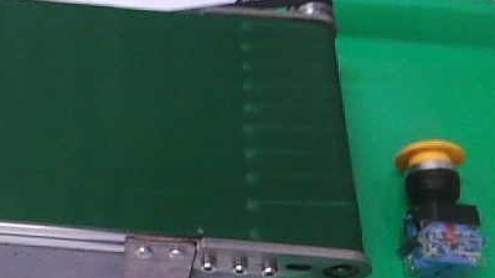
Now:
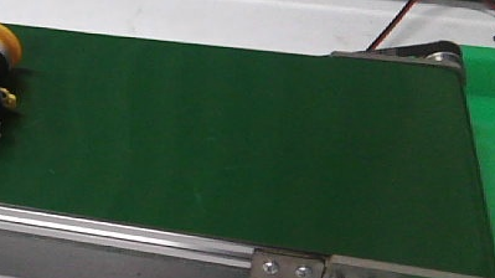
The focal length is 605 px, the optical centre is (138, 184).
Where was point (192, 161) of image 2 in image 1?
[60, 142]
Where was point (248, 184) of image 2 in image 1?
[119, 164]
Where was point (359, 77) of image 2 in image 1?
[230, 36]
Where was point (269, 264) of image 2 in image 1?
[142, 250]
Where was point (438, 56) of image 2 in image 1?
[309, 7]
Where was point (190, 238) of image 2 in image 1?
[66, 231]
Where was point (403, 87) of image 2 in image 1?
[274, 45]
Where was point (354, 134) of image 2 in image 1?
[225, 102]
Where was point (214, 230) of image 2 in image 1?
[84, 219]
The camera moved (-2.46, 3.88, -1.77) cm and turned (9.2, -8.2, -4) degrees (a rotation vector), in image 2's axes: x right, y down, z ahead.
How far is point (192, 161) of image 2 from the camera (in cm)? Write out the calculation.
Match in image 1: (60, 142)
Lens distortion: small
Corrected for the turn = (60, 142) rotated by (-9.2, 8.2, 4) degrees = (147, 237)
Shift in y = 237 - 161 = 76 px
Pixels from centre = 237 - 184 = 53 px
Depth = (focal length × move down - pixels from centre × move ahead) / shift = (605 × 3.88 - 53 × (-1.77)) / 76 = (2347.4 - (-93.81)) / 76 = 2441.21 / 76 = 32.1 cm
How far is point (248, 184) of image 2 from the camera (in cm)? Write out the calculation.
Match in image 1: (119, 164)
Lens distortion: small
Corrected for the turn = (119, 164) rotated by (-9.2, 8.2, 4) degrees = (204, 264)
Shift in y = 264 - 184 = 80 px
Pixels from centre = 264 - 184 = 80 px
Depth = (focal length × move down - pixels from centre × move ahead) / shift = (605 × 3.88 - 80 × (-1.77)) / 80 = (2347.4 - (-141.6)) / 80 = 2489 / 80 = 31.1 cm
